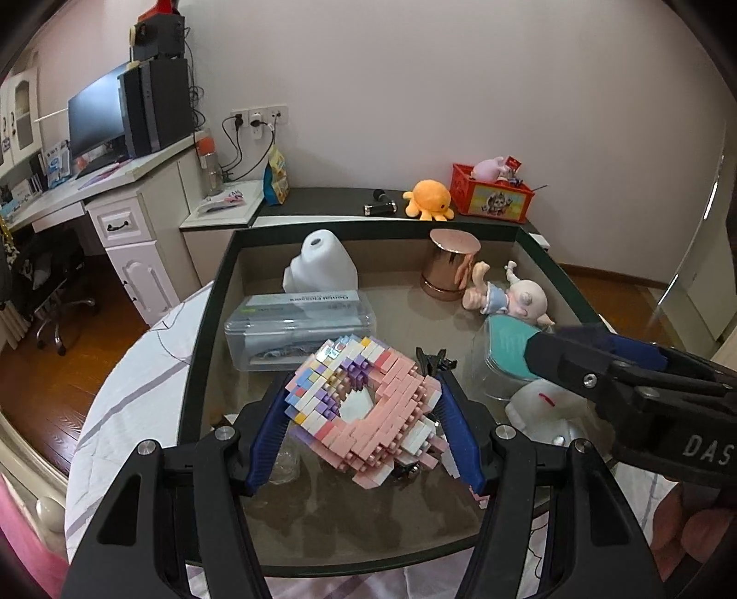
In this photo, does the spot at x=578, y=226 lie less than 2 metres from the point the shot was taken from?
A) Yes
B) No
A)
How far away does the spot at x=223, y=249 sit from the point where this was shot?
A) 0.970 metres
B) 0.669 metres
A)
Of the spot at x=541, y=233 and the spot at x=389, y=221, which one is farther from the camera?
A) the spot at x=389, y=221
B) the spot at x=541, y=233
B)
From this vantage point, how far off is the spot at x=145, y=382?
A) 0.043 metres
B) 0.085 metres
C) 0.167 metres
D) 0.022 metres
C)
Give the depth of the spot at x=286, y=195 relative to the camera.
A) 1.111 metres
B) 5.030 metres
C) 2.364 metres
A)
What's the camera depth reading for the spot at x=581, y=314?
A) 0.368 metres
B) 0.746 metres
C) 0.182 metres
C)
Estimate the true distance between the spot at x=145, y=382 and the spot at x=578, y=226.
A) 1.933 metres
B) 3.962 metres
A)
